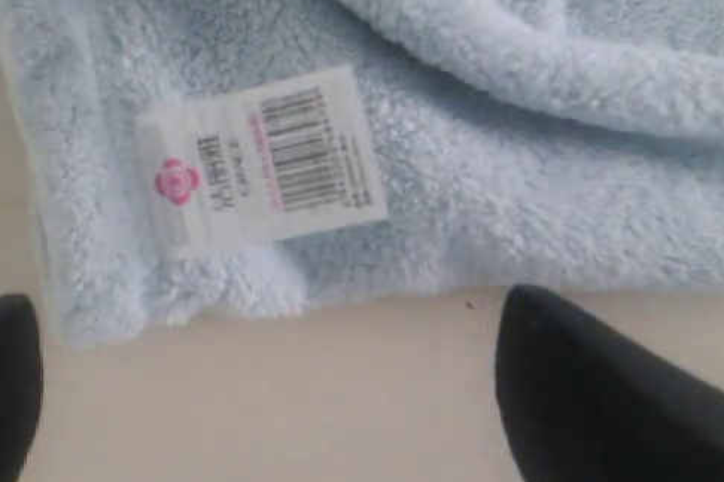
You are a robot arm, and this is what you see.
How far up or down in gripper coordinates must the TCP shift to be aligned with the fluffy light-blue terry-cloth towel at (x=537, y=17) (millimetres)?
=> up: 47 mm
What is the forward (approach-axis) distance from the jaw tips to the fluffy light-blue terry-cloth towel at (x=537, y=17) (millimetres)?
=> roughly 76 mm
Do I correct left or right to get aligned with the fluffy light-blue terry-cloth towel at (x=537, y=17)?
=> right
